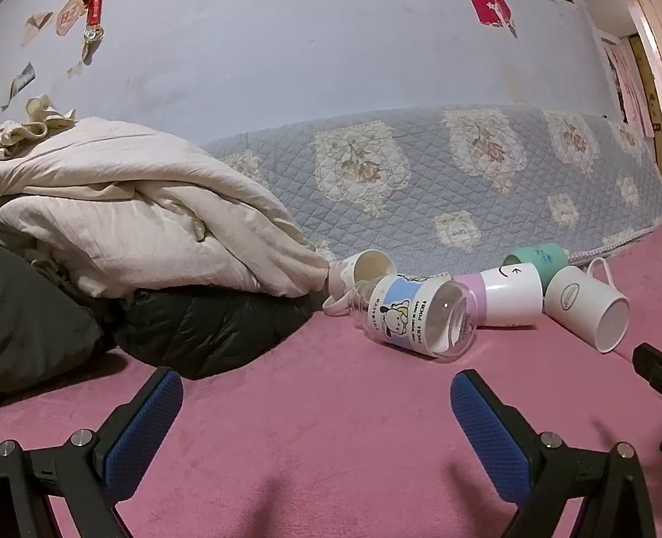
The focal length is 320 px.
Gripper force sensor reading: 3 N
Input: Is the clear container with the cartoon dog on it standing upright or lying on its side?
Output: The clear container is lying on its side.
Input: Please compare the spot at pixel (x=93, y=49) and the spot at pixel (x=401, y=384) and say which is nearer to the camera. Reply in plain English.
Output: The closer one is the spot at pixel (x=401, y=384).
Input: How far do you reckon the spot at pixel (x=93, y=49) is from the pink blanket at (x=316, y=450)? Reply in plain English.
Output: 116.5cm
Input: The spot at pixel (x=380, y=233) from the spot at pixel (x=318, y=70), distance? Reply in plain English.
Output: The distance is about 42.3cm.
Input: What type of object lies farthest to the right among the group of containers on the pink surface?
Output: A white mug
Input: What's the depth to the pink blanket at (x=316, y=450)? Reply in plain English.
Output: Its depth is about 19.2cm.
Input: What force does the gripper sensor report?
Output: The gripper sensor reports a force of 3 N.
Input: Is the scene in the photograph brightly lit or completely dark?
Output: Brightly lit
